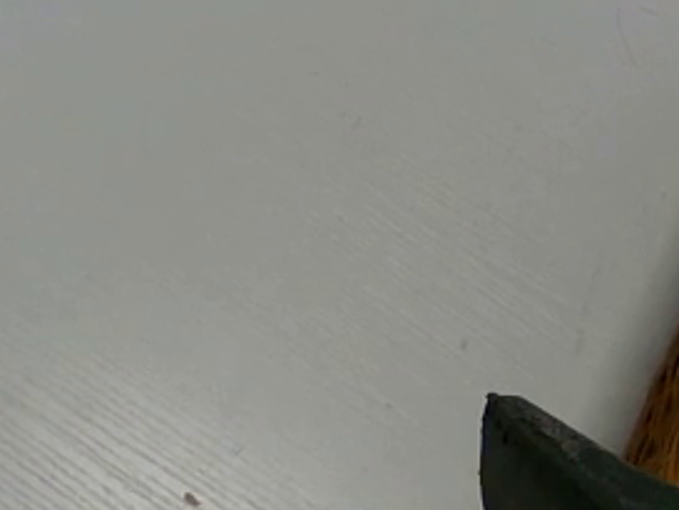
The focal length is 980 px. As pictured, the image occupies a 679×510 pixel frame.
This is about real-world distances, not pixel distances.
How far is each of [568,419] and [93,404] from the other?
0.735 ft

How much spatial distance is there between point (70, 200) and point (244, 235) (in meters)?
0.081

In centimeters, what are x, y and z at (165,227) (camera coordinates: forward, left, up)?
(44.4, 8.0, 1.2)

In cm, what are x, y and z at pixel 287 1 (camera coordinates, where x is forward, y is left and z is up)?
(52.6, 2.9, 13.4)

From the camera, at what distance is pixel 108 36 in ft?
1.569

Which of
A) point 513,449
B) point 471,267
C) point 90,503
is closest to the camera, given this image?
point 513,449

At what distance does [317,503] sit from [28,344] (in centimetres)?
13.9

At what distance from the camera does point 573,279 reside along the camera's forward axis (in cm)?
50.9

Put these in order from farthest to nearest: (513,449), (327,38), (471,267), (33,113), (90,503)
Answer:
(327,38) → (471,267) → (33,113) → (90,503) → (513,449)

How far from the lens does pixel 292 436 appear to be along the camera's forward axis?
42.1 cm

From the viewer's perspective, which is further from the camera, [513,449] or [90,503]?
[90,503]

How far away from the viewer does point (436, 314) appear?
0.472m

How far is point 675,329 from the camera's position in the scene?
1.697ft

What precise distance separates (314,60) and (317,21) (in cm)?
2.6

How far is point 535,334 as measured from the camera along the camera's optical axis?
48.7cm

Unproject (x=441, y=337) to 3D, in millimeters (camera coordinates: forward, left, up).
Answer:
(469, -47, -39)

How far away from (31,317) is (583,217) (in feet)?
0.951

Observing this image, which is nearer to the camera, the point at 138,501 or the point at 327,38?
the point at 138,501

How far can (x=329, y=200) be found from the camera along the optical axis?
48.0 centimetres

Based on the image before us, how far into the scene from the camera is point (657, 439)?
449mm

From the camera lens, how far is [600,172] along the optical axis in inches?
21.56

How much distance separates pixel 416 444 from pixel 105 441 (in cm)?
13.9
